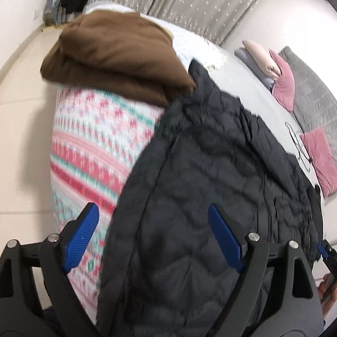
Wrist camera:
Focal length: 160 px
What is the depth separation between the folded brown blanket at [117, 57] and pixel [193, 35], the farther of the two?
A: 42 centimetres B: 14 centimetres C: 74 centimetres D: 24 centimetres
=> C
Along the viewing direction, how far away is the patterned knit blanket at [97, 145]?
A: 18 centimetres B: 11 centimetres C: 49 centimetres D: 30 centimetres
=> A
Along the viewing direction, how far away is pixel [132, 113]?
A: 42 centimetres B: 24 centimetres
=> B
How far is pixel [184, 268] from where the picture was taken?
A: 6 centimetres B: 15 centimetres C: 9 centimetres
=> B
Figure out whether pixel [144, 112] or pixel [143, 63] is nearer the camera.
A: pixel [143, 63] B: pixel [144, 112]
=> A
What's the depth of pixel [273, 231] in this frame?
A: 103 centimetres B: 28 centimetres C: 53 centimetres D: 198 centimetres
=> B
